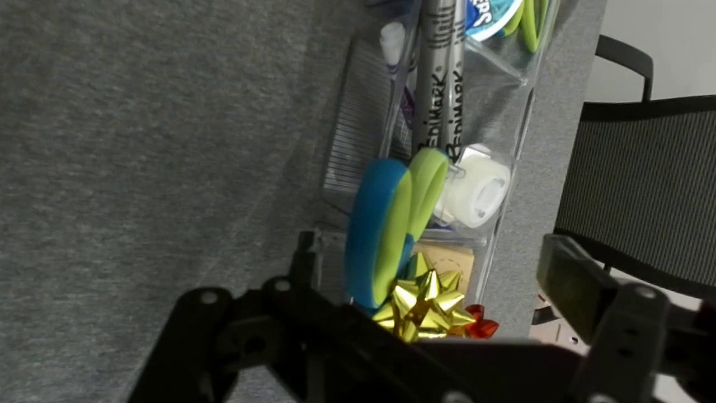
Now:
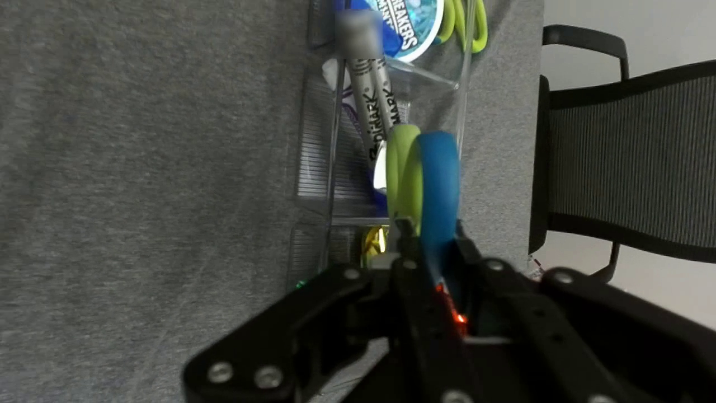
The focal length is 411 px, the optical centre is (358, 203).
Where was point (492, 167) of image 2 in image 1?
[526, 183]
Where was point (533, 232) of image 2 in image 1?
hidden
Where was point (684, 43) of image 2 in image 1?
[702, 71]
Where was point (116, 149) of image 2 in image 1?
[103, 120]
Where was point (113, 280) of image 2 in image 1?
[81, 292]
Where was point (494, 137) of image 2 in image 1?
[533, 151]
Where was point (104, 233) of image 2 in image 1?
[75, 230]
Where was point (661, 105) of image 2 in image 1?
[679, 133]
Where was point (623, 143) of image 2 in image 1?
[634, 165]
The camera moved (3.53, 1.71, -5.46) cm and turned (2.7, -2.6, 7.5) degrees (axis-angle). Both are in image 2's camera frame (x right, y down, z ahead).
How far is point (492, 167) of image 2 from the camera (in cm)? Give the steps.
Match in image 1: (526, 183)
Lens distortion: small
Corrected for the turn = (526, 183) rotated by (-2.7, 2.6, -7.5) degrees = (545, 179)
Shift in x = 545 - 492 = 53 px
Pixels from centre = 545 - 358 = 187 px
Depth = (focal length · move right - pixels from centre · move ahead) / shift = (411 · 3.53 - 187 · (-5.46)) / 53 = (1450.83 - (-1021.02)) / 53 = 2471.85 / 53 = 46.6 cm
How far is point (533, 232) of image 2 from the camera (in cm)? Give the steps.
Match in image 1: hidden, so can't triangulate
Depth by eye ≈ 110.2 cm
